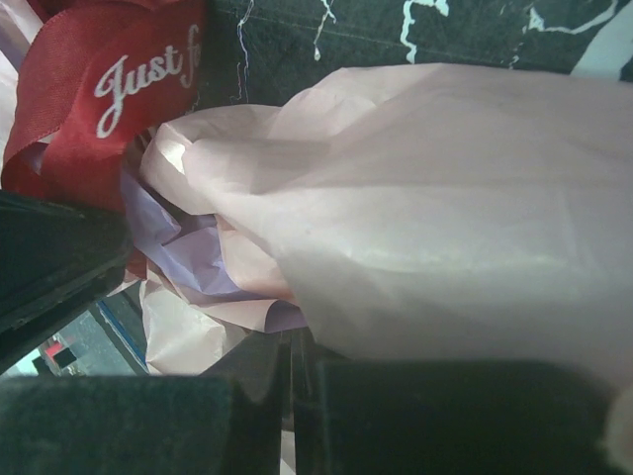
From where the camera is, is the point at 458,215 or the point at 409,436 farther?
the point at 458,215

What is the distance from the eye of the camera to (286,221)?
0.237 ft

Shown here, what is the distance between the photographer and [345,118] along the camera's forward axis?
85mm

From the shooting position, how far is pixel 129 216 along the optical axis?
0.122 metres

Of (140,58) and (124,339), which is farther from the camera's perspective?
(124,339)

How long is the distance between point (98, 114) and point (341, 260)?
0.238 ft

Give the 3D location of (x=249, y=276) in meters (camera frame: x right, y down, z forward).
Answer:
(-0.018, 0.010, 0.112)

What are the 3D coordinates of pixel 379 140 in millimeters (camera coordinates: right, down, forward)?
(11, -17, 74)

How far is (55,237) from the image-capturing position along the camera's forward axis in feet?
0.346

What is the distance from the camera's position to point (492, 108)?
0.222 feet

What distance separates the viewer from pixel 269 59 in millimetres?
112

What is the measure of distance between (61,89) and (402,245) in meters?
0.090

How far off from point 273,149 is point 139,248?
0.066 meters

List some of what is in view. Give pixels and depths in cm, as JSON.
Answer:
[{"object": "red ribbon", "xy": [108, 99], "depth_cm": 10.0}, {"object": "pink paper", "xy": [473, 217], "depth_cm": 5.9}]

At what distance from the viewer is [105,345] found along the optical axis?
47.4cm

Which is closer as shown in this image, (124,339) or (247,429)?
(247,429)

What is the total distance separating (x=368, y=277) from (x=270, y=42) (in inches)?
2.88

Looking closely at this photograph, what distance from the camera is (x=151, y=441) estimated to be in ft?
0.097
